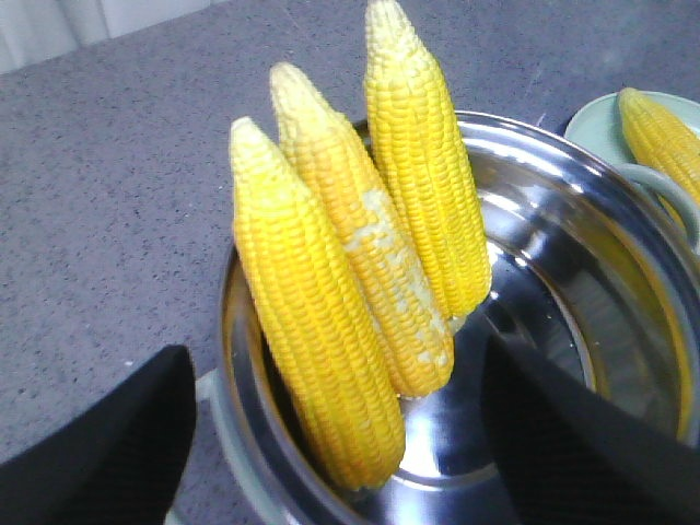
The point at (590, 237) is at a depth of 302 mm.
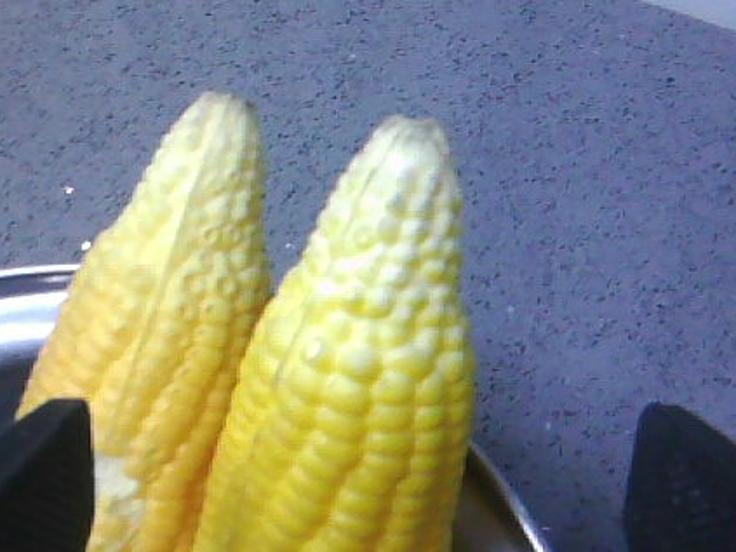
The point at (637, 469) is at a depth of 121 mm.
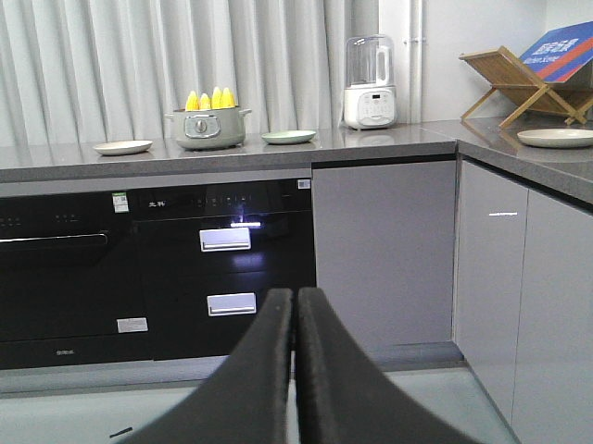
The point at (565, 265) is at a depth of 921 mm.
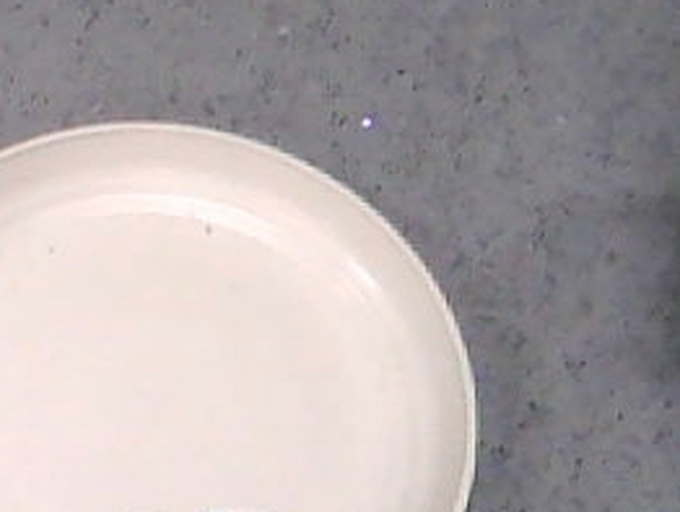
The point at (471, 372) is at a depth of 406 mm.
